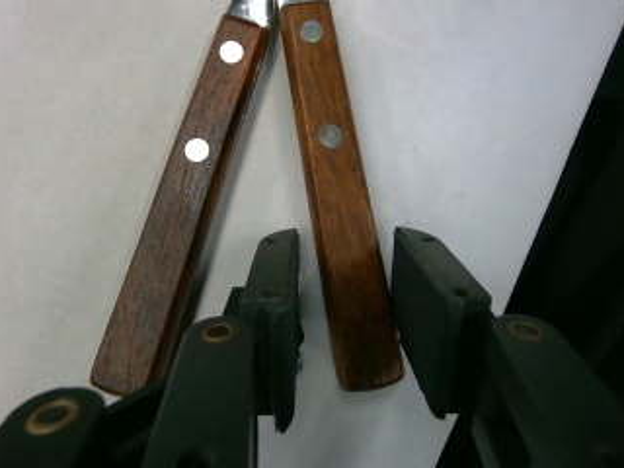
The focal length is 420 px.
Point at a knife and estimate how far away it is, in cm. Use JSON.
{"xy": [147, 326], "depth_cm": 9.0}
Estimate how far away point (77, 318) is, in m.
0.11
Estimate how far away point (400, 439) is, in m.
0.11
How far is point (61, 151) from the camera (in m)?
0.11
